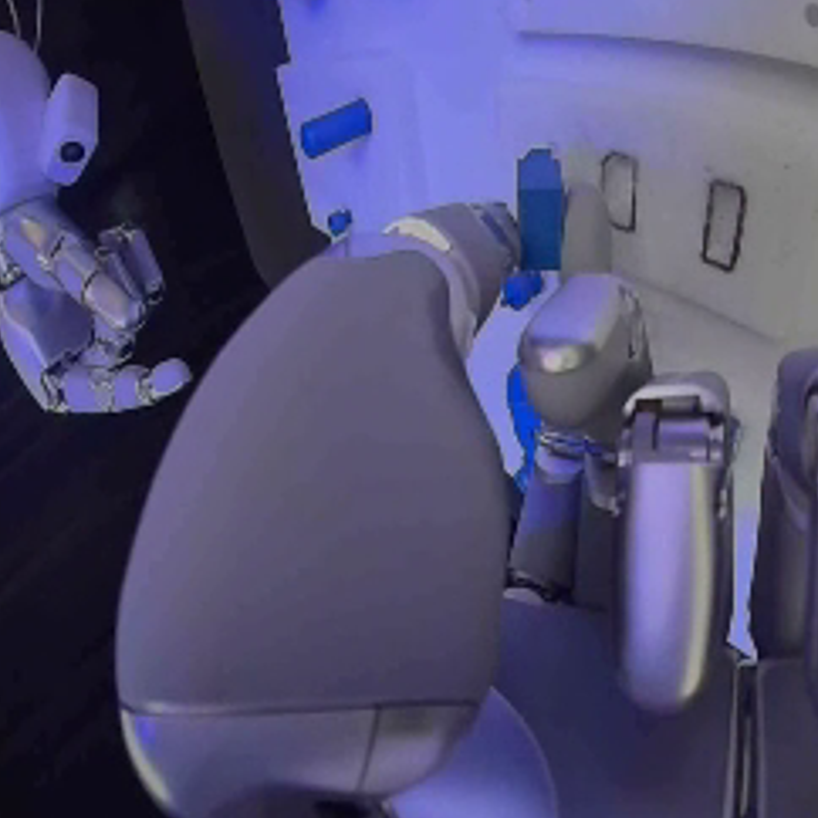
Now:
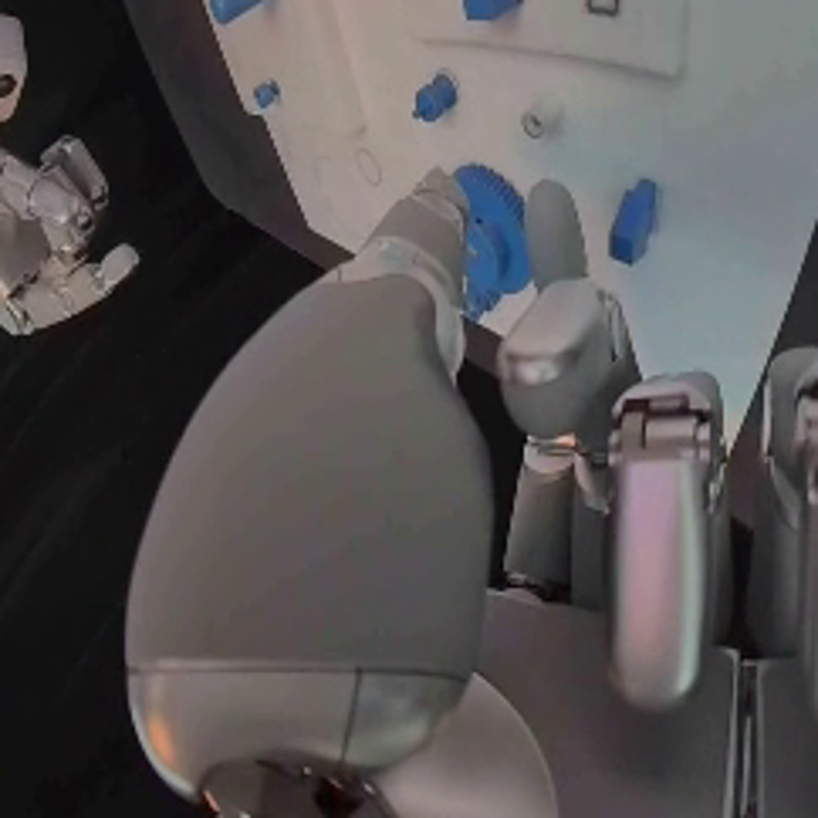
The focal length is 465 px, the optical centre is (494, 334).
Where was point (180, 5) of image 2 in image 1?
[260, 107]
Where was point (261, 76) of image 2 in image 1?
[337, 204]
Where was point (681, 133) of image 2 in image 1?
[772, 387]
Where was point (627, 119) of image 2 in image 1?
[720, 363]
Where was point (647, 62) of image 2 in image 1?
[753, 323]
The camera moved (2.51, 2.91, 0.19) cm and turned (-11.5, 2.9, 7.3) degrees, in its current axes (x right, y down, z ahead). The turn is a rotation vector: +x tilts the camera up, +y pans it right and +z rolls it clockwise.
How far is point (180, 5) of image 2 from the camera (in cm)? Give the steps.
Same point in image 1: (260, 107)
Lens distortion: too large to triangulate
Depth ~ 32.5 cm
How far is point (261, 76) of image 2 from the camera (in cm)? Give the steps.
Same point in image 1: (337, 204)
Lens distortion: too large to triangulate
Depth ~ 27.3 cm
